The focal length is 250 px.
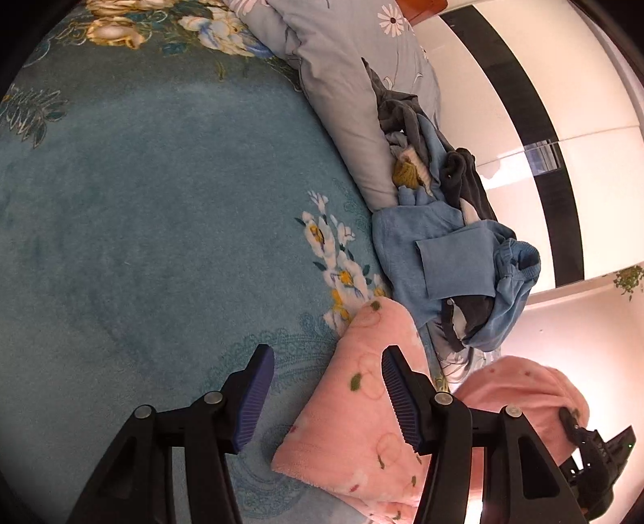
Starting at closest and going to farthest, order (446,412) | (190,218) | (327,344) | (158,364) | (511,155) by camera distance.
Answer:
(446,412) < (158,364) < (190,218) < (327,344) < (511,155)

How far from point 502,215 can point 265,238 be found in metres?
1.727

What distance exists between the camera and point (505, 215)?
4.411ft

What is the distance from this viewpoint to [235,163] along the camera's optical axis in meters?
0.236

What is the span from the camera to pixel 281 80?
33.5 cm

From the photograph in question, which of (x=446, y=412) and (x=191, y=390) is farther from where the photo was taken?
(x=191, y=390)

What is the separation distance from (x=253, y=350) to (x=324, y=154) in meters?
0.298

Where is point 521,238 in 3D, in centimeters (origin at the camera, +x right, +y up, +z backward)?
(141.0, 20.1, -134.7)

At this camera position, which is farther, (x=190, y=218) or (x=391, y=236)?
(x=391, y=236)

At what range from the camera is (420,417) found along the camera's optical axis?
0.211ft

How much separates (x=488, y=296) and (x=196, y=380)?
42.7 cm

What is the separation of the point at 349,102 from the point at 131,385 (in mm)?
443

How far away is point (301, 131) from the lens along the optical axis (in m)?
0.335

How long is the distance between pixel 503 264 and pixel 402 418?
16.61 inches

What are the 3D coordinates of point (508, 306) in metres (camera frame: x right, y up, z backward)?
(0.321, -0.069, -0.335)

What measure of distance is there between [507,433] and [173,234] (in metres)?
0.228

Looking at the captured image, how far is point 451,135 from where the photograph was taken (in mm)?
1269

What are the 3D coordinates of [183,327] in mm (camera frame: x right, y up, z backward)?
(-103, -47, -160)

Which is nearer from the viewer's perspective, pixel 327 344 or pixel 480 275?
pixel 327 344

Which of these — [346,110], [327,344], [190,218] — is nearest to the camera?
[190,218]

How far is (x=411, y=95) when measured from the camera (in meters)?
0.464

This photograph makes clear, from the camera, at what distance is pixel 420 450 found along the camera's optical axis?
56 mm

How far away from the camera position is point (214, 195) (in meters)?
0.210
